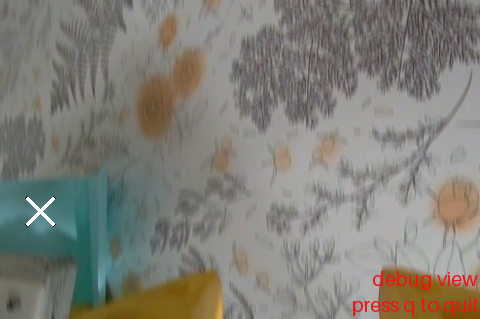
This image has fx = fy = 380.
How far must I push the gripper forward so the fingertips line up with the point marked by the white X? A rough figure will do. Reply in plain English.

In the gripper's forward direction, the gap from the tips to the point marked by the white X measures 18 centimetres.

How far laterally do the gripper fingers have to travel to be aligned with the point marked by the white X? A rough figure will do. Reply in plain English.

The lateral offset of the point marked by the white X from the gripper fingertips is 20 centimetres to the left.

